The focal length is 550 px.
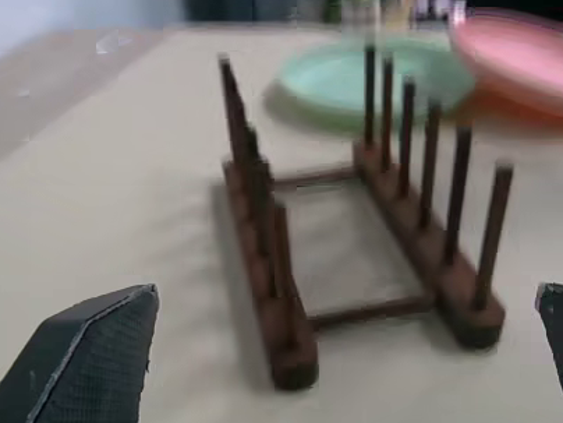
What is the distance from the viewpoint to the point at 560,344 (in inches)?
3.58

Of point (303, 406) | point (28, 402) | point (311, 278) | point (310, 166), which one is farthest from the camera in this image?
point (310, 166)

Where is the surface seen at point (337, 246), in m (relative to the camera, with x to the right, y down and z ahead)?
(0.036, 0.023, 0.348)

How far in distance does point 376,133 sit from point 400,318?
202 mm

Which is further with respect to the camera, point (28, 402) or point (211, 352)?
point (211, 352)

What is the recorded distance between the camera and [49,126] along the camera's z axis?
1.807ft

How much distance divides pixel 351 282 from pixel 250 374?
0.09 metres

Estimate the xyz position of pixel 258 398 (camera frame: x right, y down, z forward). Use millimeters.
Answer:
(-11, 86, 248)

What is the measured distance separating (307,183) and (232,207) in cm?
6.7

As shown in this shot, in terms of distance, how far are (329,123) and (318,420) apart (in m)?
0.31

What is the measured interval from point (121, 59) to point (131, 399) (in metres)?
0.70

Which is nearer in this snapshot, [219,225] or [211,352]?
[211,352]

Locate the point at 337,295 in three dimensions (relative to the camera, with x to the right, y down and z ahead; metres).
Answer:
(0.032, 0.047, 0.307)

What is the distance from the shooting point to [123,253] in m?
0.35

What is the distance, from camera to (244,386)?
25.4cm

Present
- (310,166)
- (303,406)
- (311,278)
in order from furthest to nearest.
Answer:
(310,166) → (311,278) → (303,406)

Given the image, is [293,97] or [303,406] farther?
[293,97]

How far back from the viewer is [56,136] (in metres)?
0.53

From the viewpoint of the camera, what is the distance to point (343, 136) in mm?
481

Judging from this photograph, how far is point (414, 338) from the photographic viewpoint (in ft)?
0.90

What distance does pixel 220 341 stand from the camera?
0.923ft

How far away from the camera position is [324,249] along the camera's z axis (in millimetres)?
345
